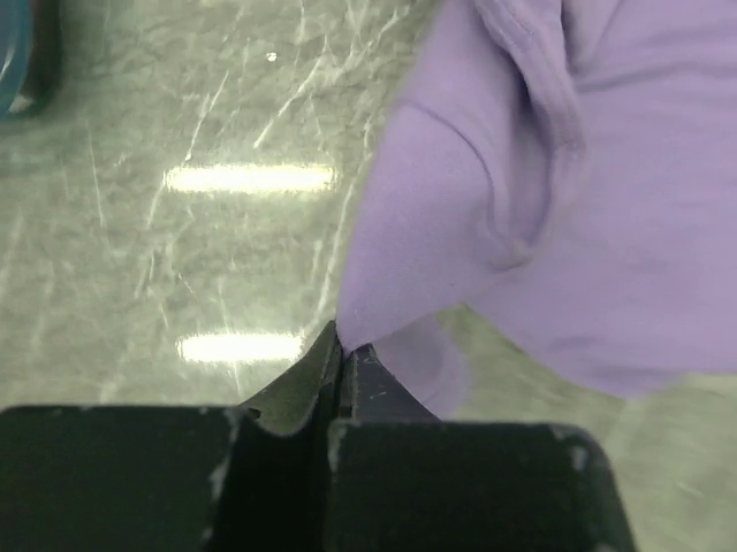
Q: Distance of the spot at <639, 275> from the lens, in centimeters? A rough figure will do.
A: 36 centimeters
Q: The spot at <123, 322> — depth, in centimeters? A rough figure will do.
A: 35 centimeters
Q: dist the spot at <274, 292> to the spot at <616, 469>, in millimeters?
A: 331 millimeters
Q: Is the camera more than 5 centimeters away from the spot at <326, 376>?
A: yes
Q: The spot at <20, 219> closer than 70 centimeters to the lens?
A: yes
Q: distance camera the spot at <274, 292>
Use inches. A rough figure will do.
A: 14 inches
